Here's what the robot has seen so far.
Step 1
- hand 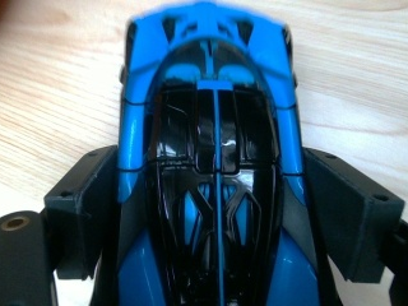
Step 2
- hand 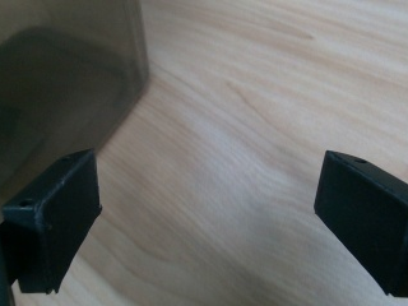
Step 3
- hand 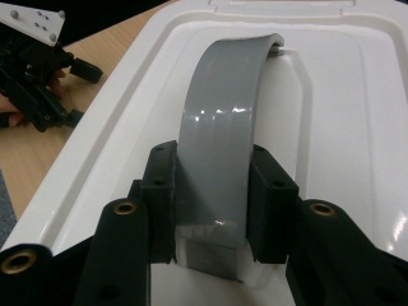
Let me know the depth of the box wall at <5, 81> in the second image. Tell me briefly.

Maybe 16.9 cm.

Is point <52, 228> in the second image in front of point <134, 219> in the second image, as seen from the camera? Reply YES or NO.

YES.

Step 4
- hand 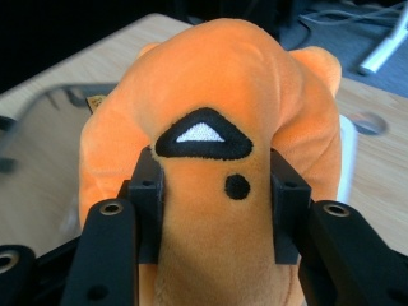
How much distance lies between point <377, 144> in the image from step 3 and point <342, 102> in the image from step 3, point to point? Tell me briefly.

Roughly 3.1 cm in a straight line.

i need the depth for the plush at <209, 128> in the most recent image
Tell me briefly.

Depth: 8.3 cm.

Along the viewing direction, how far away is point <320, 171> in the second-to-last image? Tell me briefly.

Depth: 11.5 cm.

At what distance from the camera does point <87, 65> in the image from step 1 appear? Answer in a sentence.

It's about 13.9 cm away.

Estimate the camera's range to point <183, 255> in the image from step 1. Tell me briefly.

Close to 7.5 cm.

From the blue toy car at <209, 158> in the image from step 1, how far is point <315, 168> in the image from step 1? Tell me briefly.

Close to 3.2 cm.

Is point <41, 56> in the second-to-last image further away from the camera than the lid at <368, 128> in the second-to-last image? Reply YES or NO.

YES.

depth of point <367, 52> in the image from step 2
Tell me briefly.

Roughly 16.7 cm.

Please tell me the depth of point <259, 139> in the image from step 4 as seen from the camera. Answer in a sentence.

It's about 8.3 cm away.

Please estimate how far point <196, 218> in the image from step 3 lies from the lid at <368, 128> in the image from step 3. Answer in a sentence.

The distance is about 9.1 cm.

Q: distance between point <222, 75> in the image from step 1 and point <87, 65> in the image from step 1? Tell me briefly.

8.6 cm

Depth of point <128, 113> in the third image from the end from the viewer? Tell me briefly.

About 15.3 cm from the camera.

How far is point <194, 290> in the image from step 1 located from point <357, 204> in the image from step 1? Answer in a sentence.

I get 4.6 cm.

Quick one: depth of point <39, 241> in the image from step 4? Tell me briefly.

Close to 29.7 cm.

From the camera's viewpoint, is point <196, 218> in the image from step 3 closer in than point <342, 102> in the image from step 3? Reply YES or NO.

YES.

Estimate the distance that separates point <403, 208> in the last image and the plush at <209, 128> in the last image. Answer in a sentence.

It comes to 33.7 cm.

